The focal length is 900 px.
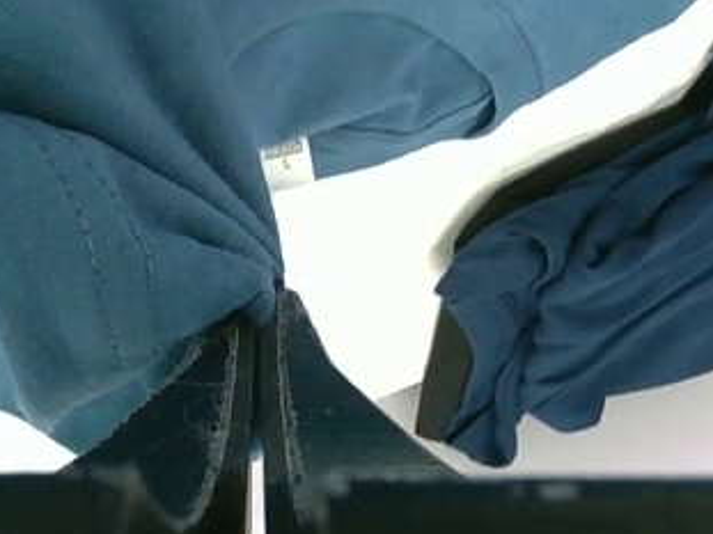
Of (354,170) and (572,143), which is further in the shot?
(572,143)

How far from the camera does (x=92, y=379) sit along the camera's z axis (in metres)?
0.140

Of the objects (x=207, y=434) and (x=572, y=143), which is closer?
(x=207, y=434)

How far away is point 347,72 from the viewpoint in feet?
0.753

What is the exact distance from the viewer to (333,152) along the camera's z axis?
0.849 feet

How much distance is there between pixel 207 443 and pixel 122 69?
0.288 feet

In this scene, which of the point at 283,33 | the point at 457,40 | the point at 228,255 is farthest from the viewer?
the point at 457,40

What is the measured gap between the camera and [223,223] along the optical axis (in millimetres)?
150

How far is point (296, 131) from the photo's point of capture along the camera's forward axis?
23.7 centimetres

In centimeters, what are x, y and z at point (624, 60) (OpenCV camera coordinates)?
(8.9, -7.0, 30.5)

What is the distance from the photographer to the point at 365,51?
0.745ft

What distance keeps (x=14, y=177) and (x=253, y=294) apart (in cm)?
4.1

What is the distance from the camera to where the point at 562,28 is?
25.7 centimetres

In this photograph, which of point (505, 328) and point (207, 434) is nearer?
point (207, 434)

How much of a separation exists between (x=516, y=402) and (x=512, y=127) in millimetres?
187

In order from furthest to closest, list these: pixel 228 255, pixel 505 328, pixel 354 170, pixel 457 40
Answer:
1. pixel 505 328
2. pixel 354 170
3. pixel 457 40
4. pixel 228 255

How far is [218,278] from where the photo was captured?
0.138 meters

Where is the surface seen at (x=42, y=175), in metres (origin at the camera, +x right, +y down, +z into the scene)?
(-0.049, -0.014, 0.136)

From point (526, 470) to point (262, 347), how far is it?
0.419 metres

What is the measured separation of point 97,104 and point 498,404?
34.1 centimetres

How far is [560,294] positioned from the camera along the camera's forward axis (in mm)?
339

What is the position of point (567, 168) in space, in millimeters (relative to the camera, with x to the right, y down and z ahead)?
(78, -38, 343)

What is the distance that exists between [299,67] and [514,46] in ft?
0.218
